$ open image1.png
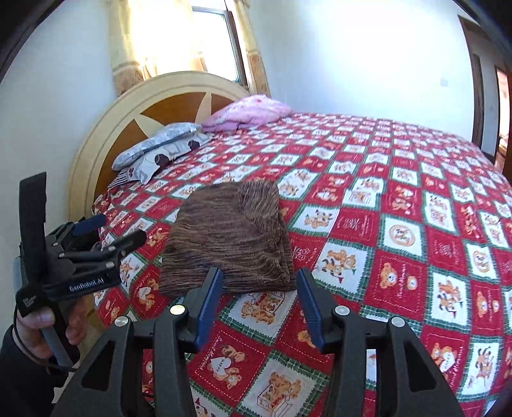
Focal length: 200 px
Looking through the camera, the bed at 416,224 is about 28.0 centimeters away.
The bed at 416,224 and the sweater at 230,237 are 34.3 centimeters apart.
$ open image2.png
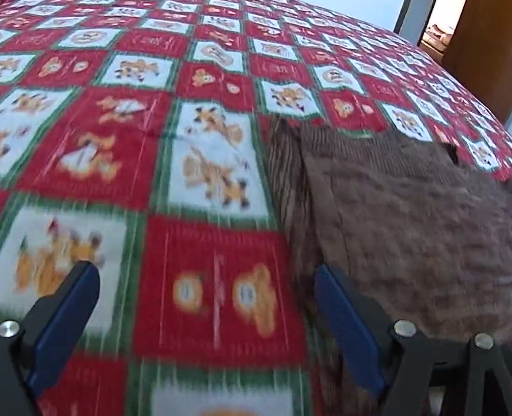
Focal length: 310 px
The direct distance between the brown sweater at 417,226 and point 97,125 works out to 28.4 centimeters.
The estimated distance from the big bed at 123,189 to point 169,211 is 3.5 centimeters.
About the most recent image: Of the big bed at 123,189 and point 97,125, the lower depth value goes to the big bed at 123,189.
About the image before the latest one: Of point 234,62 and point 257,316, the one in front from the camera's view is point 257,316.
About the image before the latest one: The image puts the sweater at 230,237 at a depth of 30.9 centimeters.
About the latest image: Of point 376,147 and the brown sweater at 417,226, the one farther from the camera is point 376,147.
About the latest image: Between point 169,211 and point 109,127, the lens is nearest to point 169,211.
